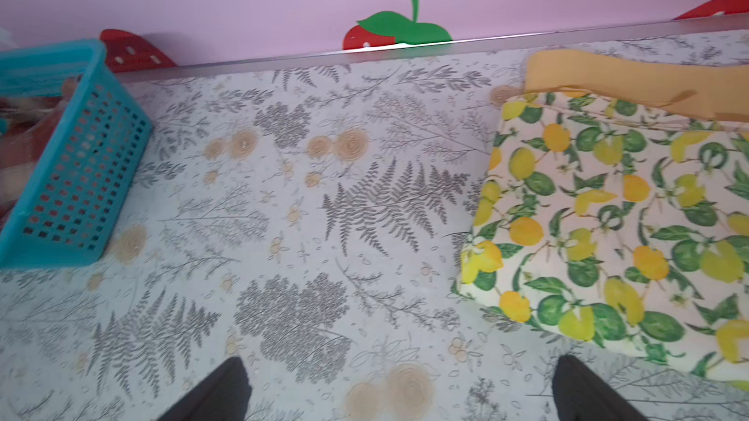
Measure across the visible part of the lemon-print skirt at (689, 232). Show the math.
True size ≈ 18.3 cm
Edge pixels: (654, 361), (721, 121)
Size in pixels = √((721 − 654)² + (361 − 121)²) = 249 px
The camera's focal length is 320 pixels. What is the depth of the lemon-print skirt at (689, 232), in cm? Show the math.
Depth = focal length × true size / size in pixels = 320 × 18.3 / 249 = 23.5 cm
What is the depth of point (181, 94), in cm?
46.4
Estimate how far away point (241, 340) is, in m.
0.312
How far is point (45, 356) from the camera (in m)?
0.354
